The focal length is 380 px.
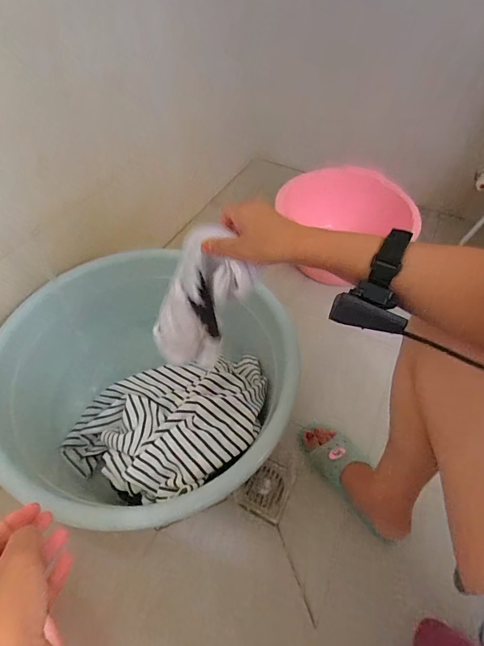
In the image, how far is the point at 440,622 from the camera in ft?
1.95

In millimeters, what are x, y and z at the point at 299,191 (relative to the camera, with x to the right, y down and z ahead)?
(174, -396, 1130)

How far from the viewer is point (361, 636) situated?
601mm

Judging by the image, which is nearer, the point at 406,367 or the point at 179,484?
the point at 406,367

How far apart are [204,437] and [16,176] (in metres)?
0.53

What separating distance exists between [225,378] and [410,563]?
438 millimetres

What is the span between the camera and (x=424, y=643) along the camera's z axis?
583mm

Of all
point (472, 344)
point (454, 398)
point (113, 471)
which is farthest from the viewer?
point (113, 471)

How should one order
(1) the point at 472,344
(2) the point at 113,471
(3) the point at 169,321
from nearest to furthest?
(1) the point at 472,344
(3) the point at 169,321
(2) the point at 113,471

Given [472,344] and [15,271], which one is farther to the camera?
[15,271]

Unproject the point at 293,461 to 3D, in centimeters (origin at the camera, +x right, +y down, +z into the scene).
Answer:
(10.4, 27.7, 76.0)

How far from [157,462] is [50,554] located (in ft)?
0.94

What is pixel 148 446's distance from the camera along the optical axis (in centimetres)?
61.8

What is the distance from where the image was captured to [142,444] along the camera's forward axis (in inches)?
24.69

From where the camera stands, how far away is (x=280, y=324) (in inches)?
30.01

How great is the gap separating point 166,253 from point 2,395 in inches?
15.63

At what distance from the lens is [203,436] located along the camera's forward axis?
0.61 m

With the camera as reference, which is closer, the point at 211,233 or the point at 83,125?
the point at 211,233

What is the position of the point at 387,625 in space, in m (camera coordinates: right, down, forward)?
(0.232, 0.479, 0.606)

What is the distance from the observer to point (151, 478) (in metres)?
0.60

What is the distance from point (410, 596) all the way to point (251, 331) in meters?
0.56

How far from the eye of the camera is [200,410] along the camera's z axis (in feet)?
2.04

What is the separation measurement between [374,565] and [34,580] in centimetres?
59.8
